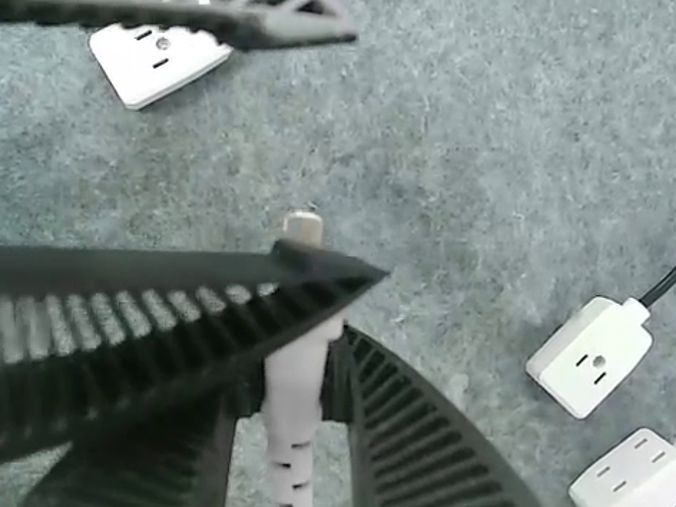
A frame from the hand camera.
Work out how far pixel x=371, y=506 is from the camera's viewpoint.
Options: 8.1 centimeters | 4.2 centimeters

8.1 centimeters

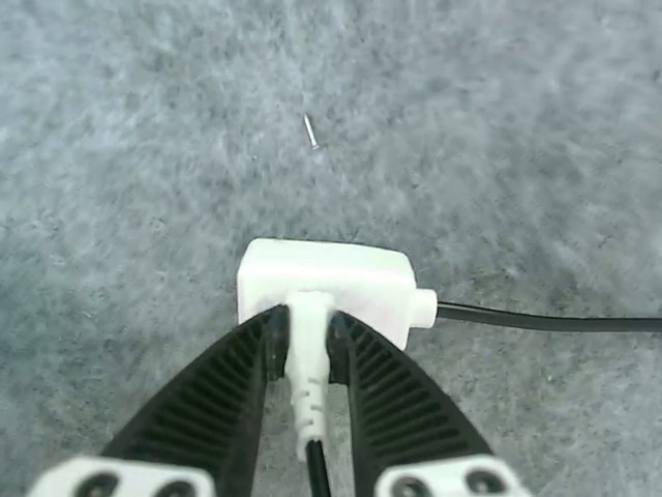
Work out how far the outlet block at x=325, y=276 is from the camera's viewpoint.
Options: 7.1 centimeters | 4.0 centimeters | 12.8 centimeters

12.8 centimeters

